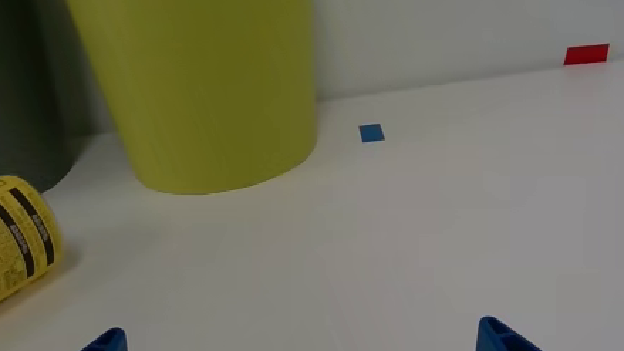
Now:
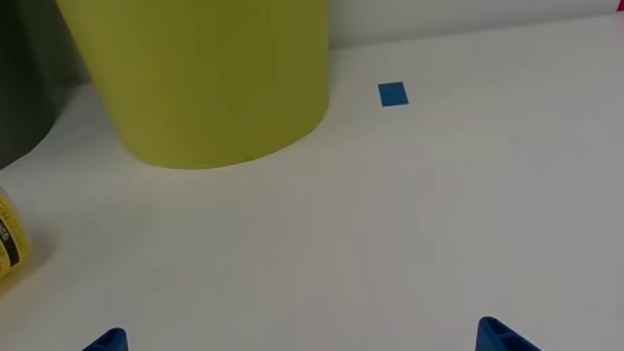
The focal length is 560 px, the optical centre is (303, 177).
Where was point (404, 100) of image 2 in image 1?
[381, 137]
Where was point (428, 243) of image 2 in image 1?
[400, 240]
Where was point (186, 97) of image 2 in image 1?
[196, 130]
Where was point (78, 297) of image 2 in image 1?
[104, 290]
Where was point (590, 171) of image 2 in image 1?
[535, 184]
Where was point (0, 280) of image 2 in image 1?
[38, 278]
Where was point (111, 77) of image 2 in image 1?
[132, 115]
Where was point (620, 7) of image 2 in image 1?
[566, 62]
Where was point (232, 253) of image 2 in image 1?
[235, 253]
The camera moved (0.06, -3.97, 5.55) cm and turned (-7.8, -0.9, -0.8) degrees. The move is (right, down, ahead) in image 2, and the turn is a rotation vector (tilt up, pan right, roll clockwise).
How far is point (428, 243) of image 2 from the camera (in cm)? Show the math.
Match in image 1: (400, 240)
Lens distortion: small
Corrected for the turn = (400, 240) rotated by (7.8, 0.9, 0.8) degrees = (408, 165)
Disparity in y = 165 - 243 = -78 px
Pixels from centre = 165 - 177 = -12 px
Depth = (focal length × move down - pixels from centre × move ahead) / disparity = (560 × (-3.97) - (-12) × 5.55) / (-78) = (-2223.2 - (-66.6)) / (-78) = -2156.6 / (-78) = 27.6 cm
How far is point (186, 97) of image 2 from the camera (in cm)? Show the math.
Match in image 1: (196, 130)
Lens distortion: small
Corrected for the turn = (196, 130) rotated by (7.8, 0.9, 0.8) degrees = (204, 51)
Disparity in y = 51 - 97 = -46 px
Pixels from centre = 51 - 177 = -126 px
Depth = (focal length × move down - pixels from centre × move ahead) / disparity = (560 × (-3.97) - (-126) × 5.55) / (-46) = (-2223.2 - (-699.3)) / (-46) = -1523.9 / (-46) = 33.1 cm
